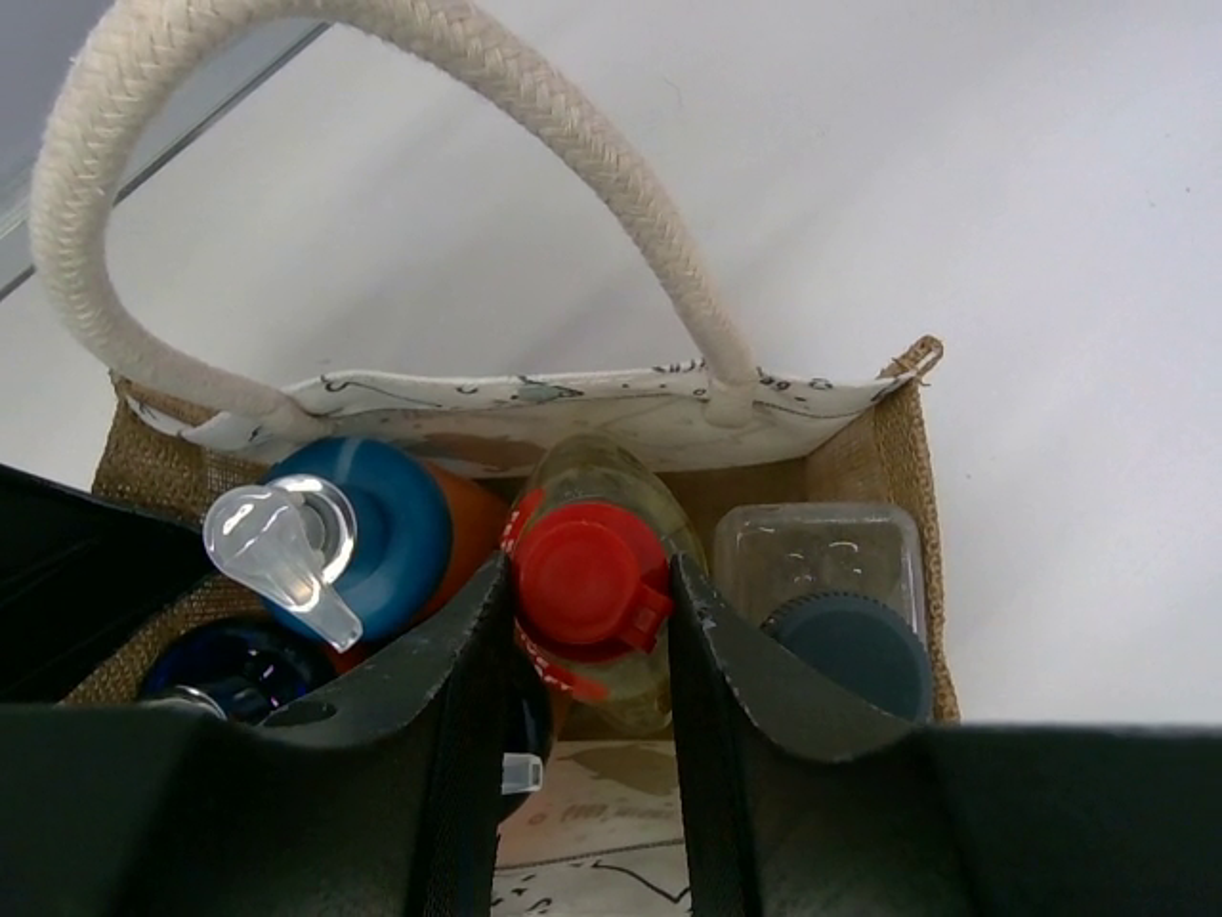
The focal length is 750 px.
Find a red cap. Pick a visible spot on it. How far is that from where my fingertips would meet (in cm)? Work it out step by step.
Where the fingertips would meet: pixel (592, 566), depth ≈ 14.9 cm
Red cap: pixel (596, 602), depth ≈ 13.2 cm
Forward = object depth - fingertip depth = 13.2 - 14.9 = -1.7 cm
Right of the fingertips ≈ 0.1 cm
Down from the fingertips ≈ 0.4 cm
Total distance = √(forward² + right² + down²) = √((-1.7)² + 0.1² + 0.4²) = 1.7 cm
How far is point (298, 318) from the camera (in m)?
0.35
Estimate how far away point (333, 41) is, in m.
0.37
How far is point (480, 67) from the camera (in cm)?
10.0
